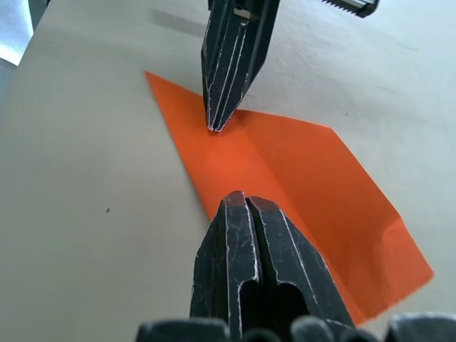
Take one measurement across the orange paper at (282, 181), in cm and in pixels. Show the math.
Actual size ≈ 16.3 cm
Edges: (151, 87), (424, 283)
Size in the image = √((424 - 151)² + (283 - 87)²) = 336 px
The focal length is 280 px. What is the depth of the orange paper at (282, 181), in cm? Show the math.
Distance = focal length · actual size / size in the image = 280 · 16.3 / 336 = 13.6 cm
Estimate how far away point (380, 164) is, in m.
0.16
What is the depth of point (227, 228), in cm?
6.9
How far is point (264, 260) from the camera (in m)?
0.06
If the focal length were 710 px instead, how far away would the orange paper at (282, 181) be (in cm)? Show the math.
Distance = focal length · actual size / size in the image = 710 · 16.3 / 336 = 34.4 cm
